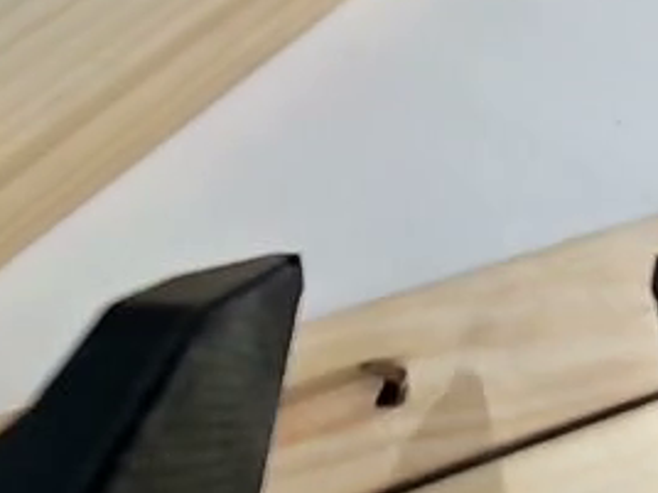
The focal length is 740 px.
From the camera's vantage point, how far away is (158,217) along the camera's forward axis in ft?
0.583

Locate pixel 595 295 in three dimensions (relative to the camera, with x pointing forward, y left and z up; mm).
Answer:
(152, -57, -10)

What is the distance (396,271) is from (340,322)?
0.021 meters

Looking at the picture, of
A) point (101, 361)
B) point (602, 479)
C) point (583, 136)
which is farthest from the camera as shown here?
point (583, 136)

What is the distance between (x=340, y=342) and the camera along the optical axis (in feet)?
0.489

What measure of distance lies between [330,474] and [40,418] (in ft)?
0.260

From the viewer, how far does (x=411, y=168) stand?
17.5 cm

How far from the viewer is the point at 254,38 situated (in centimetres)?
18.6

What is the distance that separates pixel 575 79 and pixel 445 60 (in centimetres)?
3.4

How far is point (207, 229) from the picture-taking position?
0.175 meters

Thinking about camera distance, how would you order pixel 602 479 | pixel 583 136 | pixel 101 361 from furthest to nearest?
pixel 583 136 > pixel 602 479 > pixel 101 361

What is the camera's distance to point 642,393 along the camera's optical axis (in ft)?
0.468

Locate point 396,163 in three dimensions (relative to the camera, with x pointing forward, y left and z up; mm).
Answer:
(176, -16, 20)

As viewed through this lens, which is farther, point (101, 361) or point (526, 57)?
point (526, 57)

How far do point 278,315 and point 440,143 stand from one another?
0.090 metres

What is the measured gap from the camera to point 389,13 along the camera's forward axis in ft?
0.645

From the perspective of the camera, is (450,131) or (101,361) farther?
(450,131)

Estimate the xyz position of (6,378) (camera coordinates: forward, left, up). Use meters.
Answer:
(0.165, 0.065, -0.027)

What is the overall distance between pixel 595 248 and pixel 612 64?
0.186 feet

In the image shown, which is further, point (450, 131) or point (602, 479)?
point (450, 131)

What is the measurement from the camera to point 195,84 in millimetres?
182

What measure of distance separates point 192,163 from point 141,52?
27mm

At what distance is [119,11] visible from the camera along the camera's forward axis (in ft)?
0.575
